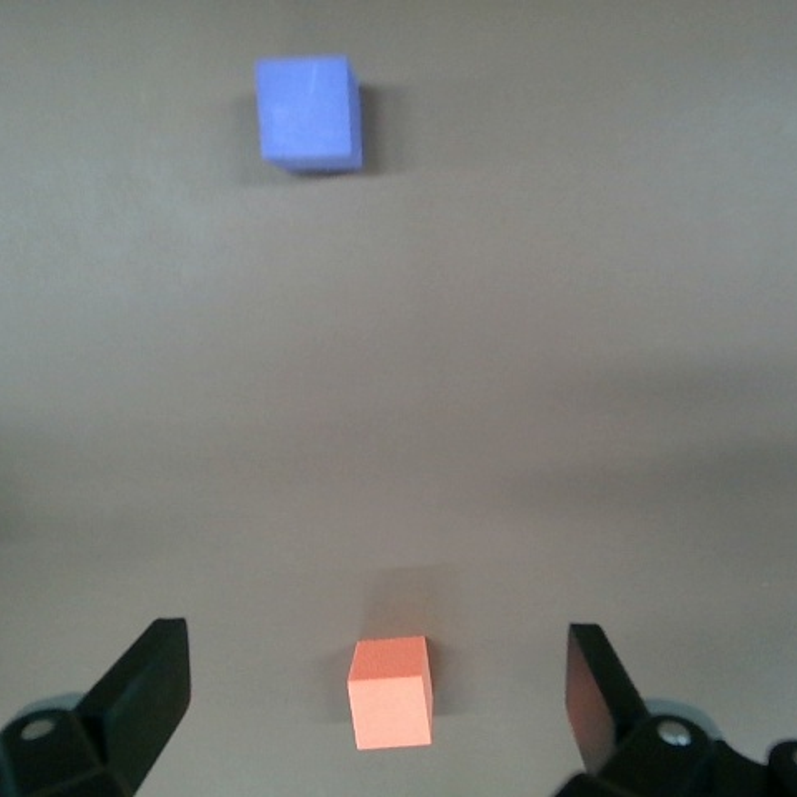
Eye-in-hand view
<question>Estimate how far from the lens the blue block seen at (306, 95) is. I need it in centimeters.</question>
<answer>It's about 40.7 cm away.</answer>
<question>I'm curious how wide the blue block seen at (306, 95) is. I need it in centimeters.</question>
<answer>I'd put it at 6.4 cm.</answer>
